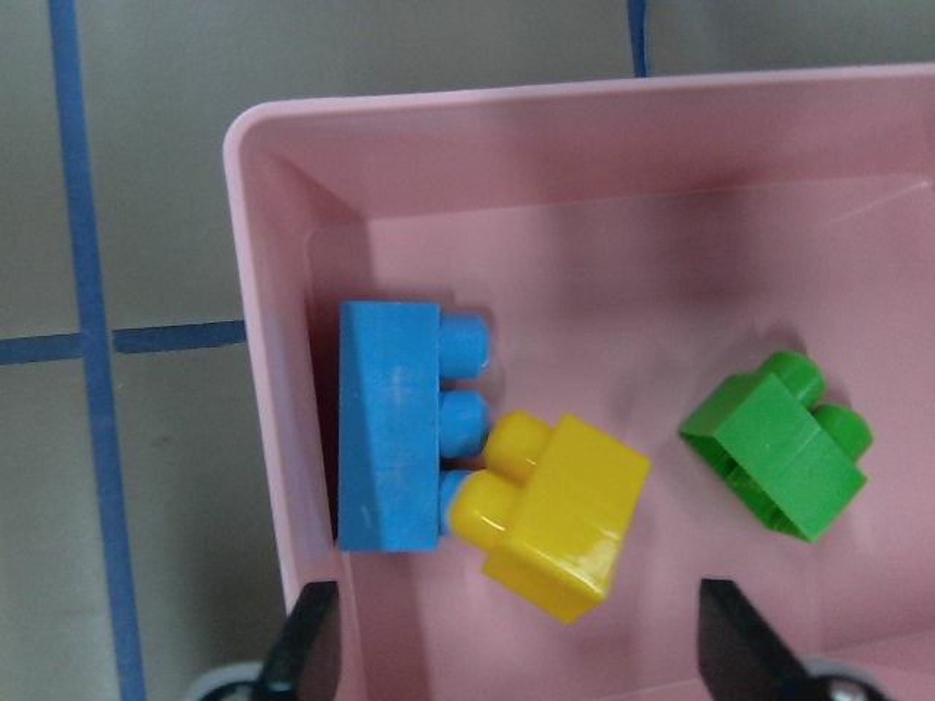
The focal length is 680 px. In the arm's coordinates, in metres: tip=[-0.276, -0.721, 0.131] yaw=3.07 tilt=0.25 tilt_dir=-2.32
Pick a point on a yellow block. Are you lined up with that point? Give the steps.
Yellow block: at (550, 504)
Where the gripper would land: (472, 532)
Gap right in the picture ~ 0.027 m
Gap up in the picture ~ 0.010 m
Picture right, in the arm's axes = (cos(yaw), sin(yaw)) = (cos(3.07), sin(3.07)) = (-0.997, 0.072)
Picture up, in the arm's axes = (-sin(yaw), cos(yaw)) = (-0.072, -0.997)
Move = gap right * picture right + gap up * picture up = 0.027 * (-0.997, 0.072) + 0.010 * (-0.072, -0.997) = (-0.028, -0.008) m
New position = tip + move = (-0.276, -0.721) + (-0.028, -0.008) = (-0.304, -0.729) m
Length of the move = sqrt((-0.028)**2 + (-0.008)**2) = 0.029 m
Lined up (within 0.02 m)? 0.029 >= 0.02, so no
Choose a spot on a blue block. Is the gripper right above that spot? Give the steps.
Blue block: at (403, 424)
Where the gripper would land: (472, 532)
Gap right in the picture ~ -0.023 m
Gap up in the picture ~ 0.039 m
Picture right, in the arm's axes = (cos(yaw), sin(yaw)) = (cos(3.07), sin(3.07)) = (-0.997, 0.072)
Picture up, in the arm's axes = (-sin(yaw), cos(yaw)) = (-0.072, -0.997)
Move = gap right * picture right + gap up * picture up = -0.023 * (-0.997, 0.072) + 0.039 * (-0.072, -0.997) = (0.020, -0.041) m
New position = tip + move = (-0.276, -0.721) + (0.020, -0.041) = (-0.256, -0.762) m
Length of the move = sqrt(0.020**2 + (-0.041)**2) = 0.046 m
Lined up (within 0.02 m)? 0.046 >= 0.02, so no
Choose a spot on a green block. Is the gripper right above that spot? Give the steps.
Green block: at (783, 451)
Where the gripper would land: (472, 532)
Gap right in the picture ~ 0.131 m
Gap up in the picture ~ 0.023 m
Picture right, in the arm's axes = (cos(yaw), sin(yaw)) = (cos(3.07), sin(3.07)) = (-0.997, 0.072)
Picture up, in the arm's axes = (-sin(yaw), cos(yaw)) = (-0.072, -0.997)
Move = gap right * picture right + gap up * picture up = 0.131 * (-0.997, 0.072) + 0.023 * (-0.072, -0.997) = (-0.132, -0.013) m
New position = tip + move = (-0.276, -0.721) + (-0.132, -0.013) = (-0.408, -0.734) m
Length of the move = sqrt((-0.132)**2 + (-0.013)**2) = 0.133 m
Lined up (within 0.02 m)? 0.133 >= 0.02, so no
